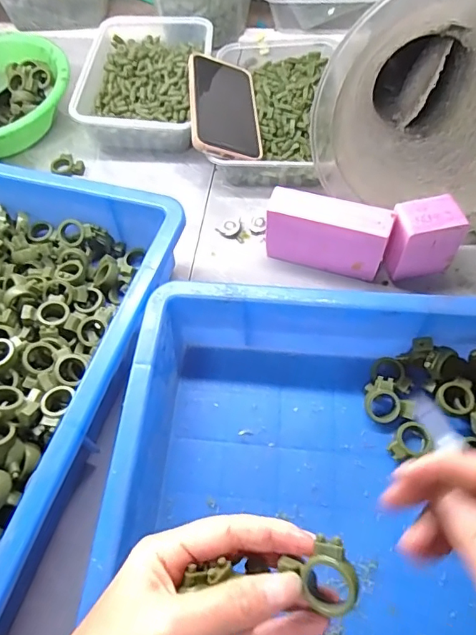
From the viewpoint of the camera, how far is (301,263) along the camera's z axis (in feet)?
1.58

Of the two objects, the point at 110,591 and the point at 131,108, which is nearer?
the point at 110,591

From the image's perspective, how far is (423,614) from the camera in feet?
1.06

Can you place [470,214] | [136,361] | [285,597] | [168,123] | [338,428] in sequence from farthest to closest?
[168,123]
[470,214]
[338,428]
[136,361]
[285,597]

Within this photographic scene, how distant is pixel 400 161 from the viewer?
50.2 cm

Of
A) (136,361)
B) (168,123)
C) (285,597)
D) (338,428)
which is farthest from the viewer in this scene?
(168,123)

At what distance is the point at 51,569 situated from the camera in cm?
35.1

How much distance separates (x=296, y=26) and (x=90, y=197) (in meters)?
0.44

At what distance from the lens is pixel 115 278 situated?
0.45 meters

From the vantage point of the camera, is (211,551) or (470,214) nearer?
(211,551)

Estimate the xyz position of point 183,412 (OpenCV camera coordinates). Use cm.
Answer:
(-4.6, 7.9, 39.8)

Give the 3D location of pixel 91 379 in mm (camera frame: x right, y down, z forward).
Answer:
(-104, 44, 336)

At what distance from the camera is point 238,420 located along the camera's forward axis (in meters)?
0.39

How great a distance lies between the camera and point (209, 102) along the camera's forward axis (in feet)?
1.72

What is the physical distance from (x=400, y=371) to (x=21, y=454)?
298 millimetres

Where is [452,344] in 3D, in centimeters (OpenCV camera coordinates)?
(17.0, 2.1, 39.0)

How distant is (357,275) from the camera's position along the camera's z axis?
0.46 meters

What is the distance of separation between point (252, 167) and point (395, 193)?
0.15 metres

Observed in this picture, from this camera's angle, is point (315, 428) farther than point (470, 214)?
No

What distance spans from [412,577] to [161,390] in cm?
21.7

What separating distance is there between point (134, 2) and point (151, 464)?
747 mm

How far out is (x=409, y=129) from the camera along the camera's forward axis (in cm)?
52.2

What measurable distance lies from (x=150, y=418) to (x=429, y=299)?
0.22 metres
